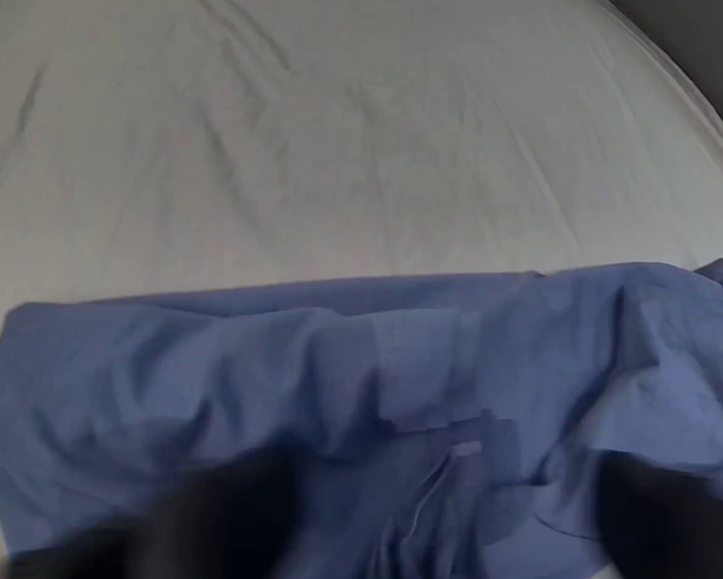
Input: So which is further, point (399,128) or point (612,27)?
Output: point (612,27)
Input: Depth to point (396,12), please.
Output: 28.2 centimeters.
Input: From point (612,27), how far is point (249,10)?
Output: roughly 76.3 centimeters
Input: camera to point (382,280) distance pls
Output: 16.9 centimeters, roughly.
